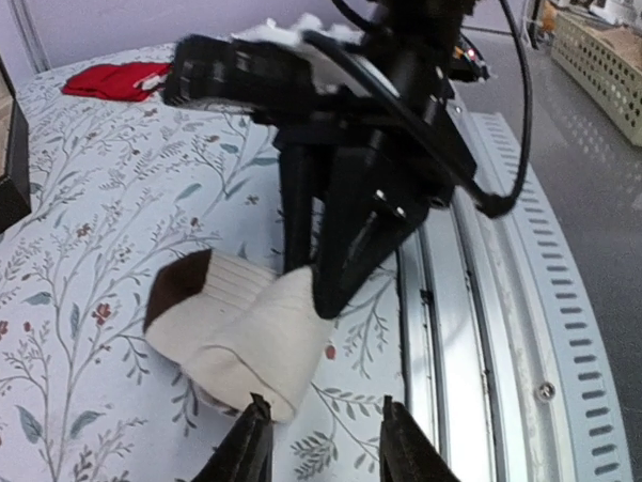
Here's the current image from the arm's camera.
I need to know which of the spot at (43, 150) and the spot at (415, 309) is farther from the camera. the spot at (43, 150)
how far between the spot at (415, 309) and the spot at (43, 150) around 44 cm
which is nearer, the spot at (582, 317) or the spot at (165, 135) the spot at (582, 317)
How far off is the spot at (582, 317) from the spot at (495, 389)? around 8 cm
How far would I have to move to get from the spot at (385, 181) to the spot at (597, 333) in a straight line? around 17 cm
Compute the depth of the spot at (597, 333) in camera coordinates. around 17 cm
